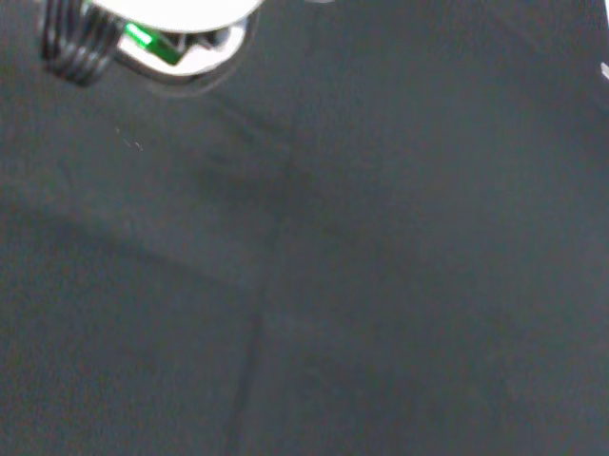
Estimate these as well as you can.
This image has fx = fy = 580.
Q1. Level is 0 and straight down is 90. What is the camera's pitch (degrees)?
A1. 49°

